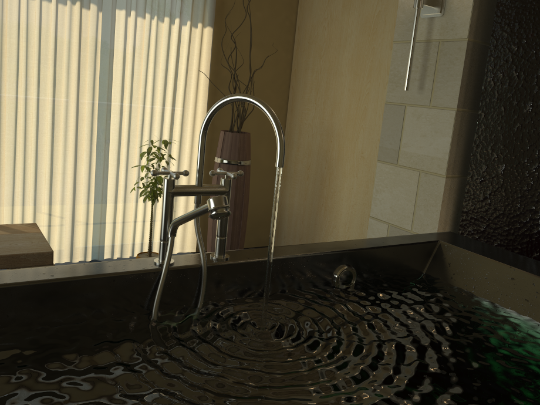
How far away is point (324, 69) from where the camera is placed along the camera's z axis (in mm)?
3646

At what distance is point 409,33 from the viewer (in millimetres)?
2549

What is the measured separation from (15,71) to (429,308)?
2.64 m

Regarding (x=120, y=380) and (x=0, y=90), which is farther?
(x=0, y=90)

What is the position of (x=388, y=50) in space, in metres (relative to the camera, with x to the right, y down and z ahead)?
(0.72, -0.92, 3.11)

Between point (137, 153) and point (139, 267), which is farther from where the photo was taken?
point (137, 153)

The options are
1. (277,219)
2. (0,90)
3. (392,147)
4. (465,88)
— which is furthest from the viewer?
(277,219)

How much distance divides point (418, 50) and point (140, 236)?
7.21 feet

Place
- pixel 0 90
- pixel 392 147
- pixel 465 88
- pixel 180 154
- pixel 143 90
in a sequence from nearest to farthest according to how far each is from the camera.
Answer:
pixel 465 88
pixel 392 147
pixel 0 90
pixel 143 90
pixel 180 154

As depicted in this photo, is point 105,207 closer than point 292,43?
Yes

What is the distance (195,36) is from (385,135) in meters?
1.55

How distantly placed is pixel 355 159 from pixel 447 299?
1849 mm

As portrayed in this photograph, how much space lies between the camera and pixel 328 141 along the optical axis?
3.63 meters

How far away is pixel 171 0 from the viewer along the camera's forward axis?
11.0 ft

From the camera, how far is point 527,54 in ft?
6.73

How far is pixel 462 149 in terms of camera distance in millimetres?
2412

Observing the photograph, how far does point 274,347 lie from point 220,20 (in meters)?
2.88

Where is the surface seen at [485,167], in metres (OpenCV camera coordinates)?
(0.93, -0.15, 2.23)

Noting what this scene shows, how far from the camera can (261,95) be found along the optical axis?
3.91m

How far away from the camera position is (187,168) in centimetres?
369

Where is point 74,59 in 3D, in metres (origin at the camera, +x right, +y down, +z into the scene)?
(-1.18, -0.86, 3.14)

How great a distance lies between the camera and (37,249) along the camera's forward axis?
244 cm

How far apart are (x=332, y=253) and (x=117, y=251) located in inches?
89.6
